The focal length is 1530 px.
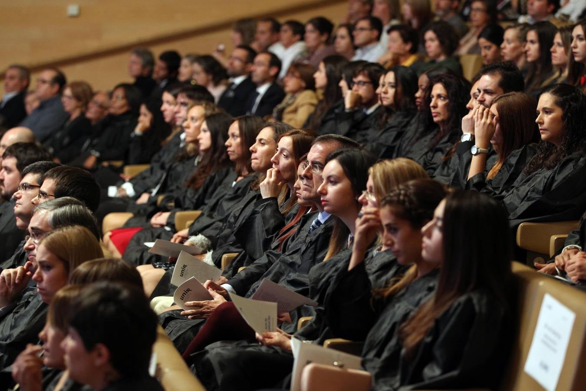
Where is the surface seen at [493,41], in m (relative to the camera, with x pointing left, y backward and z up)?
(-1.52, -11.56, 1.16)

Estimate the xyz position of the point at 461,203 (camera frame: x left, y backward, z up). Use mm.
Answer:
(-430, -3908, -21)

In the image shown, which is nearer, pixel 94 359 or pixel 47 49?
pixel 94 359

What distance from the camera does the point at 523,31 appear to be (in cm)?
1066

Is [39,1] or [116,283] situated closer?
[116,283]

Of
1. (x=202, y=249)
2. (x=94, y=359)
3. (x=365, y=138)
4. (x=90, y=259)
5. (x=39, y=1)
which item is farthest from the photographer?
(x=39, y=1)

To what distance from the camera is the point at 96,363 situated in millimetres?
3689

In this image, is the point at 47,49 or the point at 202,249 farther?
the point at 47,49

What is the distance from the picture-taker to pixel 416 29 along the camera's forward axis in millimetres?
14562

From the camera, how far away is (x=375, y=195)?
188 inches

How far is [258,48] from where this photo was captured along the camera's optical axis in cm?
1714

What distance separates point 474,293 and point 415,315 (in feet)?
1.05

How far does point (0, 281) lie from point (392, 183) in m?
2.03

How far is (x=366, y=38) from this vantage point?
14109 mm

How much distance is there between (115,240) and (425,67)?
3307mm

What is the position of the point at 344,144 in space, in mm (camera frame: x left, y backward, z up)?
(-212, -6246, 208)

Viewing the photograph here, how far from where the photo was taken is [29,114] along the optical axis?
1678 centimetres

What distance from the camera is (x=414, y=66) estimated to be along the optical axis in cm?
1211

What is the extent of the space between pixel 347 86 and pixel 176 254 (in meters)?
4.16

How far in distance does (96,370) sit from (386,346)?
985 mm

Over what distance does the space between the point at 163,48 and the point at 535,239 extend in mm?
13282

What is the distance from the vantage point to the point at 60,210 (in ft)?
19.3

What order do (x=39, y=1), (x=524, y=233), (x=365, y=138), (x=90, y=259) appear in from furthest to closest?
(x=39, y=1), (x=365, y=138), (x=524, y=233), (x=90, y=259)
